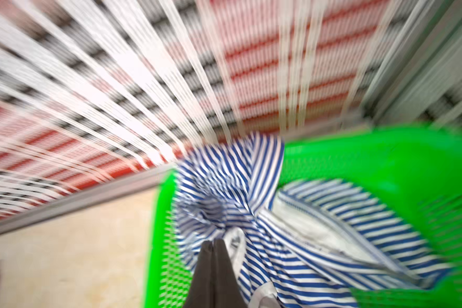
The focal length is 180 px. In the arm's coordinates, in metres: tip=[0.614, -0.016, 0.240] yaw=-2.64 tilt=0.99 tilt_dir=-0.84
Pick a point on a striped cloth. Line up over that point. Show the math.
Striped cloth: pixel (228, 176)
Going straight down, the gripper lands at: (254, 253)
Offset right in the picture ≈ -0.018 m
Offset up in the picture ≈ 0.092 m
Picture right, in the arm's axes = (cos(yaw), sin(yaw)) = (cos(-2.64), sin(-2.64)) = (-0.877, -0.481)
Picture up, in the arm's axes = (-sin(yaw), cos(yaw)) = (0.481, -0.877)
Move = offset right × picture right + offset up × picture up = -0.018 × (-0.877, -0.481) + 0.092 × (0.481, -0.877) = (0.060, -0.072) m
Goal = tip + move = (0.614, -0.016) + (0.060, -0.072) = (0.674, -0.088) m
Distance to move = √(0.060² + (-0.072)²) = 0.094 m
Already lined up (within 0.02 m)? 0.094 ≥ 0.02, so no
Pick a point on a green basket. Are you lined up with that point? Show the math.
Green basket: pixel (405, 163)
Going straight down, the gripper lands at: (254, 253)
Offset right in the picture ≈ 0.199 m
Offset up in the picture ≈ 0.090 m
Picture right, in the arm's axes = (cos(yaw), sin(yaw)) = (cos(-2.64), sin(-2.64)) = (-0.877, -0.481)
Picture up, in the arm's axes = (-sin(yaw), cos(yaw)) = (0.481, -0.877)
Move = offset right × picture right + offset up × picture up = 0.199 × (-0.877, -0.481) + 0.090 × (0.481, -0.877) = (-0.131, -0.175) m
Goal = tip + move = (0.614, -0.016) + (-0.131, -0.175) = (0.483, -0.191) m
Distance to move = √((-0.131)² + (-0.175)²) = 0.219 m
Lined up (within 0.02 m)? 0.219 ≥ 0.02, so no
